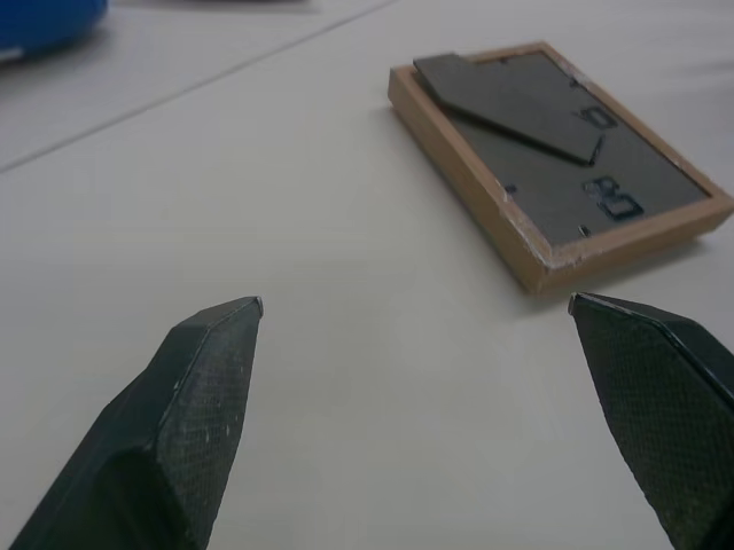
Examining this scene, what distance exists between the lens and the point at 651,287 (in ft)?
0.69

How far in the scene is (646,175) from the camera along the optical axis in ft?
0.73

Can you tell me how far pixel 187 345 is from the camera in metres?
0.07

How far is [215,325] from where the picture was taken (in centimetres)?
7.5

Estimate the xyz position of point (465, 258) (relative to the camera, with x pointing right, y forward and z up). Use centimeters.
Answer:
(4.6, 21.1, 0.9)

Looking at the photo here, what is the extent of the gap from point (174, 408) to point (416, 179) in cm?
20.0

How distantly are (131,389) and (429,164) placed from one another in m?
0.21

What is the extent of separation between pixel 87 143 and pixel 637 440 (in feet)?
0.90

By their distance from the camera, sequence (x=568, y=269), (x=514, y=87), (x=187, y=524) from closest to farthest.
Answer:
(x=187, y=524) < (x=568, y=269) < (x=514, y=87)

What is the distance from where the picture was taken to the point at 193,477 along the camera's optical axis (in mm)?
63

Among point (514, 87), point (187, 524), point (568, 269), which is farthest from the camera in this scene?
point (514, 87)

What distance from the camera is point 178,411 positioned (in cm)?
6.1

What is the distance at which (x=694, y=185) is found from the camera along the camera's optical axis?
22.1 cm

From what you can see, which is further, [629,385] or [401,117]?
[401,117]

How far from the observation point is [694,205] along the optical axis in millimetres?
212

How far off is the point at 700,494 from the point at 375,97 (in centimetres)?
26.2

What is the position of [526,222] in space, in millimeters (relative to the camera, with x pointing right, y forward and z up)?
(69, 195, 23)

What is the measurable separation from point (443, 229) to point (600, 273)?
7.5 cm

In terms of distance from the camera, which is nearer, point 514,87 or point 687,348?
point 687,348

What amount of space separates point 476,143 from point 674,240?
105mm

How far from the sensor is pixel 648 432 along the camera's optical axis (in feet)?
0.24

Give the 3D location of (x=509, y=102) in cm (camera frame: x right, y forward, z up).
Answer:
(7.9, 24.8, 9.6)
